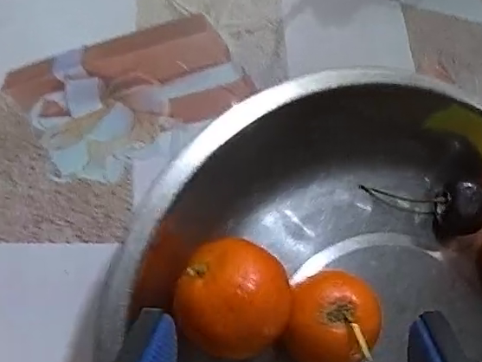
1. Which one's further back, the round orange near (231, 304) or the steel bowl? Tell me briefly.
The steel bowl.
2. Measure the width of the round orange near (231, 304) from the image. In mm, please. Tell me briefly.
roughly 37 mm
